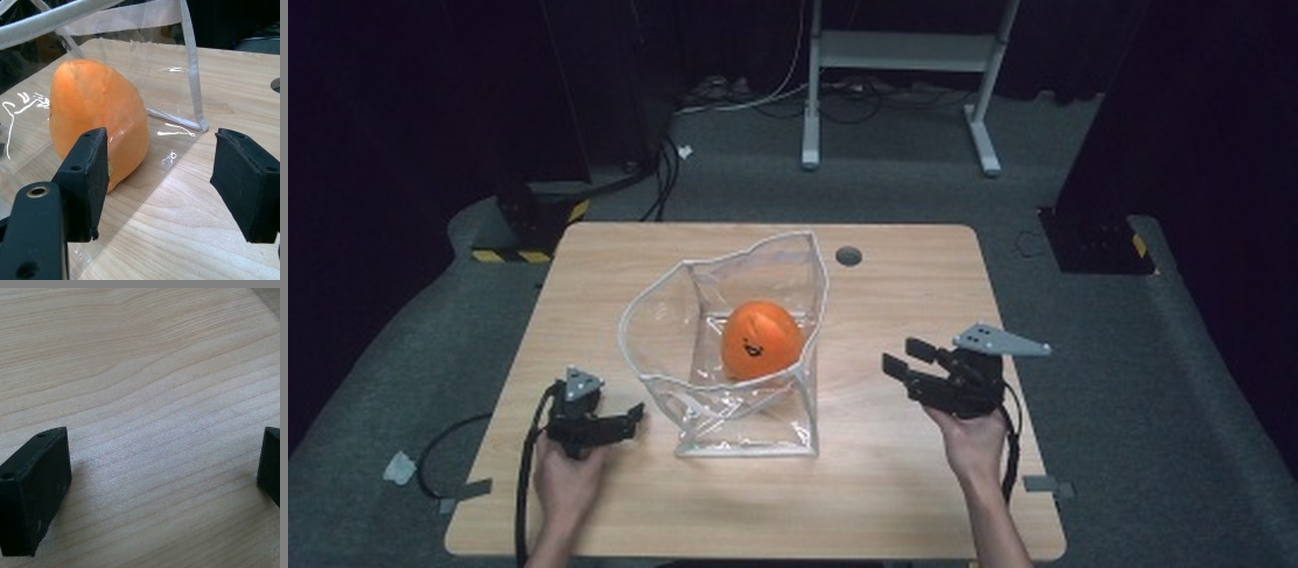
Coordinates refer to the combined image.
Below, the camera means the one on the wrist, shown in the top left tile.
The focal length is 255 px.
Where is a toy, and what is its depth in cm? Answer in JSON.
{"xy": [98, 114], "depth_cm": 23.8}
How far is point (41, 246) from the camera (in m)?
0.052
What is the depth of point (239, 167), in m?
0.085
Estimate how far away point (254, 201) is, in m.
0.077
